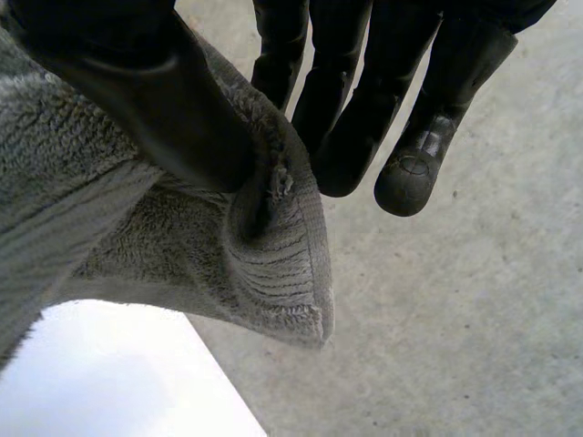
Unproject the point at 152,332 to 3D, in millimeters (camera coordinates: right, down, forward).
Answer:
(-258, 224, 681)

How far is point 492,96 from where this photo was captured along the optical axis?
64.4 cm

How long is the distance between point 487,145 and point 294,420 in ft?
2.176

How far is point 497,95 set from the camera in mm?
642

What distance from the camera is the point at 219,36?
0.759 m

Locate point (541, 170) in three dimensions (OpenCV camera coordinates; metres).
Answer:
(0.447, -0.079, 0.628)

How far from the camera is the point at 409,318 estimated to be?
2.251 ft

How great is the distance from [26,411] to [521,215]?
797 millimetres

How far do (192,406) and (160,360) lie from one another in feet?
0.326

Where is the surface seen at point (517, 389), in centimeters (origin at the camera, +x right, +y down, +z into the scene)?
(41.7, 31.5, 64.5)

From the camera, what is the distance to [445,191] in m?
0.666

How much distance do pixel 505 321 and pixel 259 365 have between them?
48.5 cm

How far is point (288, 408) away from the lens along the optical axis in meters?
0.747

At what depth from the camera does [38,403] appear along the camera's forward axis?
17.49 inches

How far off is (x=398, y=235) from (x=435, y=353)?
9.25 inches

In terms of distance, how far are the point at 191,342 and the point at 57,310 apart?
278 millimetres

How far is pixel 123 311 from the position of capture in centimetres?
65.6

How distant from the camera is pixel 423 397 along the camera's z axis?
684 millimetres
